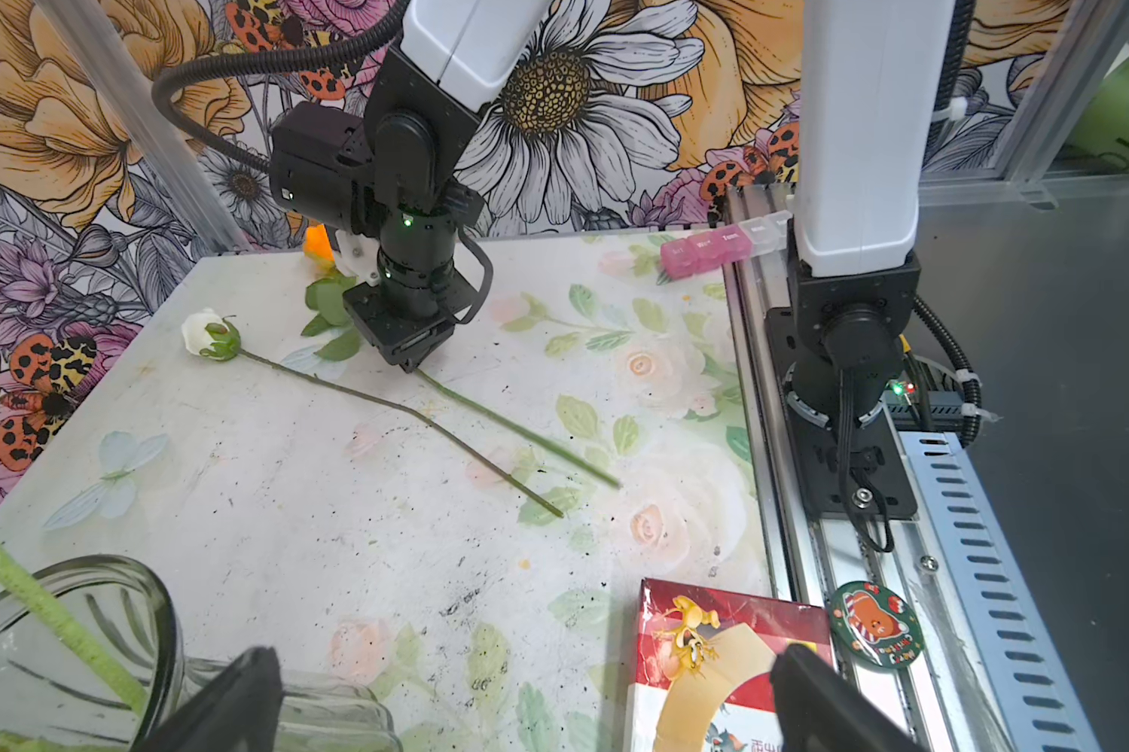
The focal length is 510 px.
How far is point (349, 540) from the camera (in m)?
0.415
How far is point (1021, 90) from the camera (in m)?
0.516
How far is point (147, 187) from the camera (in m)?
0.680
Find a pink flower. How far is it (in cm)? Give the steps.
Pixel: (362, 639)
Endpoints: (330, 652), (389, 652)
Apparent size = 389 - 330 = 59 px
True size: about 4.3 cm
Distance = focal length * true size / apparent size = 510 * 4.3 / 59 = 37.2 cm
